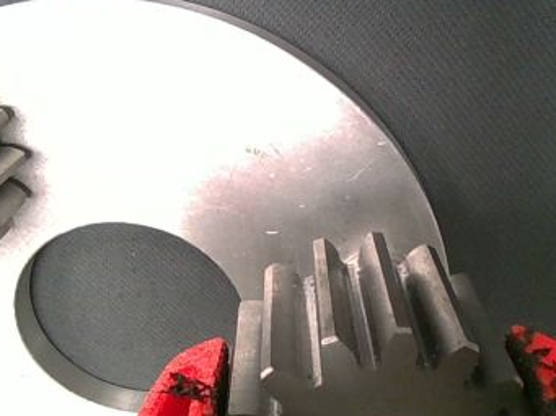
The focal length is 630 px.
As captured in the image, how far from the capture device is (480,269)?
133 mm

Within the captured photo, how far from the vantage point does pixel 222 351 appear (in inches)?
3.50

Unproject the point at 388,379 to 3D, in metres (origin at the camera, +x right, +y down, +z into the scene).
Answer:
(0.014, 0.021, 0.077)

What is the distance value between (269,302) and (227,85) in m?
0.04

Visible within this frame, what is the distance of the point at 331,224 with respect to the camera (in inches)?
4.99

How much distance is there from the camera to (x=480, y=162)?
124 mm

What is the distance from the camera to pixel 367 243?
94 mm

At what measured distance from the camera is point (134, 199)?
12.6 centimetres

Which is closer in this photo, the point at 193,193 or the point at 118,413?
the point at 193,193

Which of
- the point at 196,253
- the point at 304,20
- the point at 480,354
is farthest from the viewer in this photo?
the point at 196,253

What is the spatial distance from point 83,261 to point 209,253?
30mm

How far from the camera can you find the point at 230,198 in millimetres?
126

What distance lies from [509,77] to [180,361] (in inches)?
3.15

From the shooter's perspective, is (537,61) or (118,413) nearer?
(537,61)

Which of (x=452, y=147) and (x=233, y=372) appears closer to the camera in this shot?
(x=233, y=372)

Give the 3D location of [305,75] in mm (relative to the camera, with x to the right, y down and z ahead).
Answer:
(5, -24, 114)

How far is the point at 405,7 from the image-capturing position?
113 millimetres

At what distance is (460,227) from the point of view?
12.9 centimetres

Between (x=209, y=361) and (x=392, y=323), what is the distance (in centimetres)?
2.6

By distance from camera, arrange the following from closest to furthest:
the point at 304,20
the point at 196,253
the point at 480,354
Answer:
the point at 480,354
the point at 304,20
the point at 196,253

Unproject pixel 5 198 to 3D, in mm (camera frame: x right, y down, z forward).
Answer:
(-50, -2, 119)

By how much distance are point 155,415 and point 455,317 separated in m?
0.04
